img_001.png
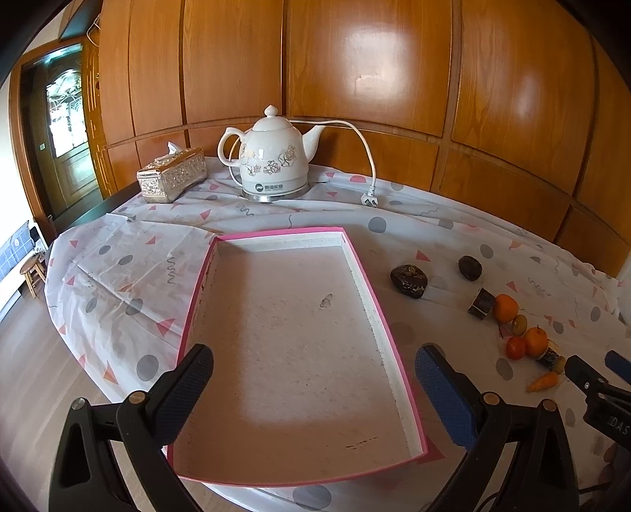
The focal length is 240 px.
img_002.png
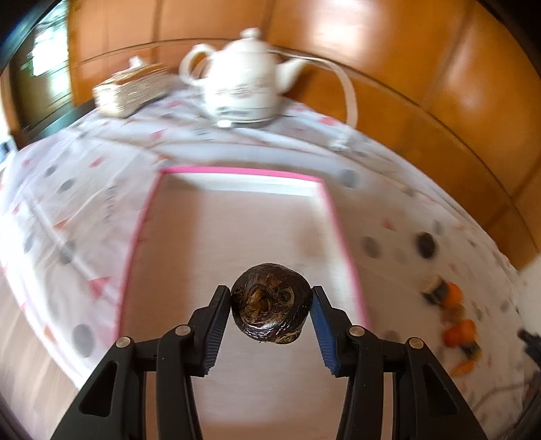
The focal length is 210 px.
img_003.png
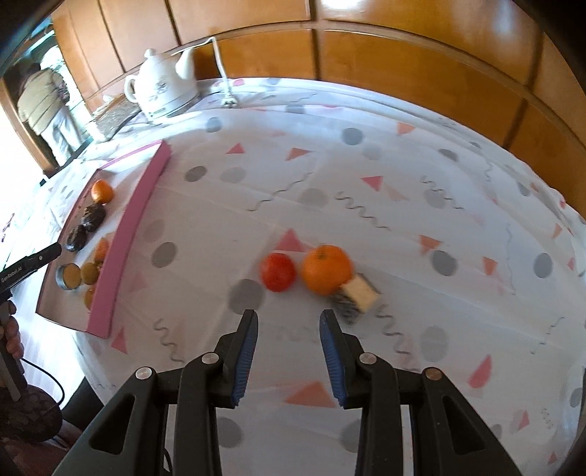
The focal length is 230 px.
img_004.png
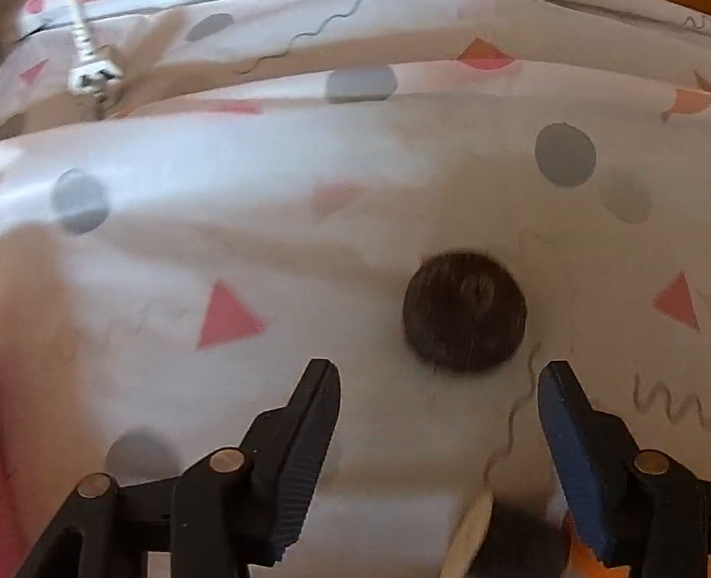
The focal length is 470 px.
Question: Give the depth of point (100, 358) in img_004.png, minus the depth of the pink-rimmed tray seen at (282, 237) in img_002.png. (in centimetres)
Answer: -5.4 cm

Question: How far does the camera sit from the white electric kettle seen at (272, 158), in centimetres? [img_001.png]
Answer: Roughly 42.0 cm

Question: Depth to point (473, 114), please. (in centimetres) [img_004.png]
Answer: Roughly 19.0 cm

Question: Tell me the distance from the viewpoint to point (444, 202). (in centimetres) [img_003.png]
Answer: Roughly 21.4 cm

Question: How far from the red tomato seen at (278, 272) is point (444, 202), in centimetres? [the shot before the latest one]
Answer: Roughly 21.1 cm

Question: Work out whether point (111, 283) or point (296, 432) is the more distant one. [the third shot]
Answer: Point (111, 283)

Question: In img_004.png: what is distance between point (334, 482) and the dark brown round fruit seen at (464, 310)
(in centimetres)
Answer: Roughly 7.1 cm

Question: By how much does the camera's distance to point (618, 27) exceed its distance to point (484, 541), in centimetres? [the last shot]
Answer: Roughly 11.1 cm

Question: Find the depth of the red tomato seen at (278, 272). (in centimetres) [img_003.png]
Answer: Roughly 17.1 cm

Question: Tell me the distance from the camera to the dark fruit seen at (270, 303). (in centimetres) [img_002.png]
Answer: Roughly 10.4 cm

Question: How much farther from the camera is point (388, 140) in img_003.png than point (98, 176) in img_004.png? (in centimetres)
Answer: 7.6 cm

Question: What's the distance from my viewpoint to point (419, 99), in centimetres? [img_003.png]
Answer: Roughly 27.4 cm

